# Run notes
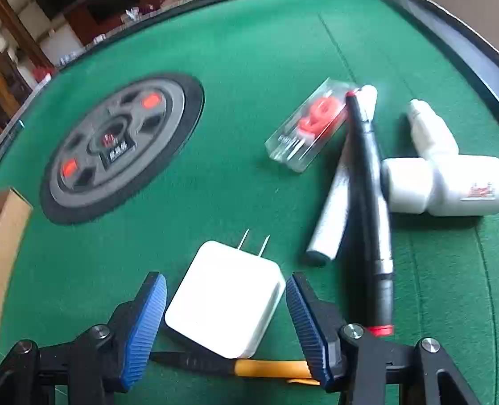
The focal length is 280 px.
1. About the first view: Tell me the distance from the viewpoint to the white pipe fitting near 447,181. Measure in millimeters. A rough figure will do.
113mm.
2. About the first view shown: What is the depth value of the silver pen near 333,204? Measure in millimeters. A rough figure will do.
143mm.
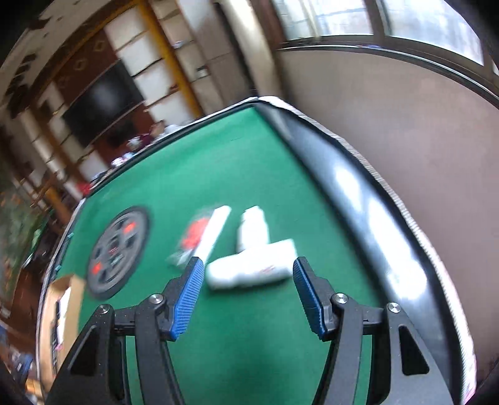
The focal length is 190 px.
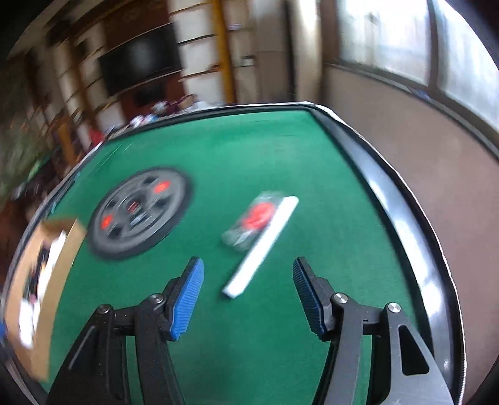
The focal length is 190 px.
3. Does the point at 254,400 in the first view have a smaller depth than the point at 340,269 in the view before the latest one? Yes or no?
Yes.
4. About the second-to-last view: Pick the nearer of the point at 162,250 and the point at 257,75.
The point at 162,250.
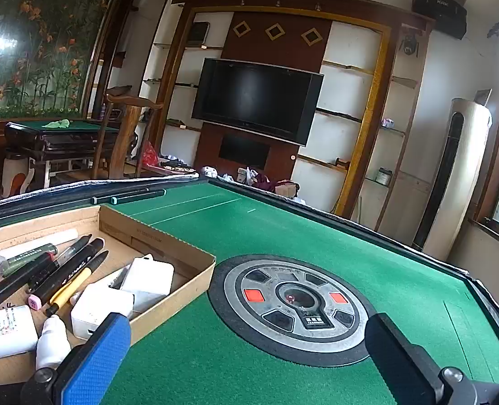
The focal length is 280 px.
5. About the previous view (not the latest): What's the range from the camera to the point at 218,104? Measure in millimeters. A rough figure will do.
2063mm.
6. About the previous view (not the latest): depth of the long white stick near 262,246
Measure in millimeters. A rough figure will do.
201mm.
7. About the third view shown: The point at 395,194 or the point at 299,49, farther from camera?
The point at 299,49.
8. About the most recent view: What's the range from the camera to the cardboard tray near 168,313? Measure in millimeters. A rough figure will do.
225mm.
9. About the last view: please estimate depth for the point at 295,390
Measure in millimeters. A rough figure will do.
185mm.
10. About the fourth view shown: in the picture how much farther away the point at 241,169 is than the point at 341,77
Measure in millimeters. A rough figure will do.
456mm.
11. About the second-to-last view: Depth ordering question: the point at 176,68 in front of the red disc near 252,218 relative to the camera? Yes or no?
No.
